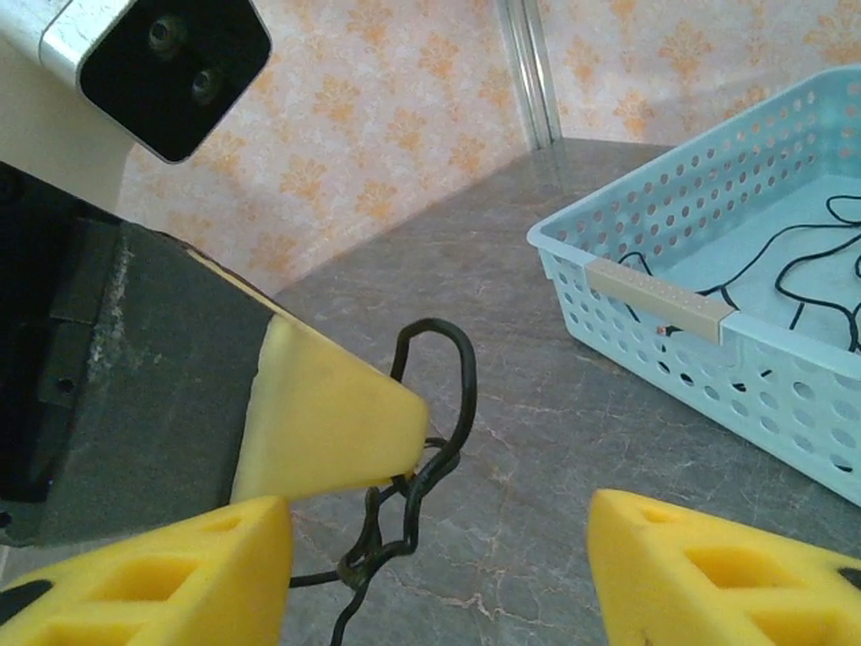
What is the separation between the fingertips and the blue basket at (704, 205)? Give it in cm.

36.5 cm

